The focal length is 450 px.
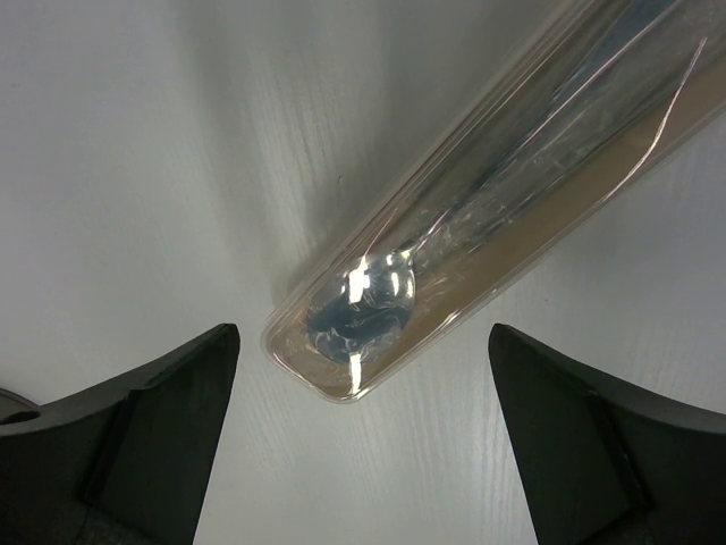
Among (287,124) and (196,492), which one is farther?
(287,124)

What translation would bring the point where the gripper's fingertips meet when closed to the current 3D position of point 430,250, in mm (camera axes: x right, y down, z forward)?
(24, -29, 10)

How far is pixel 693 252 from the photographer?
154mm

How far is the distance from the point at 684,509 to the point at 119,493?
0.090 m

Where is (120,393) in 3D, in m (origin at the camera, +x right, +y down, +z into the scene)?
(-0.049, 0.023, 0.088)

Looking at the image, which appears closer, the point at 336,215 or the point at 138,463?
the point at 138,463

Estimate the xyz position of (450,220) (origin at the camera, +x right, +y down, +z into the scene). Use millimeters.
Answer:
(29, -20, 154)

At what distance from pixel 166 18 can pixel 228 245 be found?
3.36 inches

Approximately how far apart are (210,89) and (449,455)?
0.203m

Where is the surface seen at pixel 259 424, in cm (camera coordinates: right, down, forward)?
(-6.1, 8.2, 24.8)

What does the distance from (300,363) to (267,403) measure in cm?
6.9

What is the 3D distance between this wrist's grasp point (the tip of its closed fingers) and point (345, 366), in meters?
0.034

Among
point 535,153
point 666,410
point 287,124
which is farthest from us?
point 287,124

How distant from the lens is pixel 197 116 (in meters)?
0.163

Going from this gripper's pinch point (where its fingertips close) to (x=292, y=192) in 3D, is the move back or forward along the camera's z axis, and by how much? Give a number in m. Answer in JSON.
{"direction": "forward", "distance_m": 0.023}

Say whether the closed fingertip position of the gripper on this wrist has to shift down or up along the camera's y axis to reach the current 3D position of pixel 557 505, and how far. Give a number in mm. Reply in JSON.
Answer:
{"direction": "down", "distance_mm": 32}

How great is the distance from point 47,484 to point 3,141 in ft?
0.610

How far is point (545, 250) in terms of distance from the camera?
154 millimetres

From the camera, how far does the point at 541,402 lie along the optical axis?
0.106 m

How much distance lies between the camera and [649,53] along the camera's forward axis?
12.0 centimetres

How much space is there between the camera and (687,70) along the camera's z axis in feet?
0.397

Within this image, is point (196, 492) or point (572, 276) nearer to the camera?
point (196, 492)

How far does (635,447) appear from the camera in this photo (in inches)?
2.73

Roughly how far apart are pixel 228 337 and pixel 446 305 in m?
0.078

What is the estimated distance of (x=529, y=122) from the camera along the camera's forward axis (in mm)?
133

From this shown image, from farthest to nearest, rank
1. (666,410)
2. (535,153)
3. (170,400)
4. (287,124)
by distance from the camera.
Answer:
(287,124) → (535,153) → (170,400) → (666,410)

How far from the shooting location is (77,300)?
22.6cm
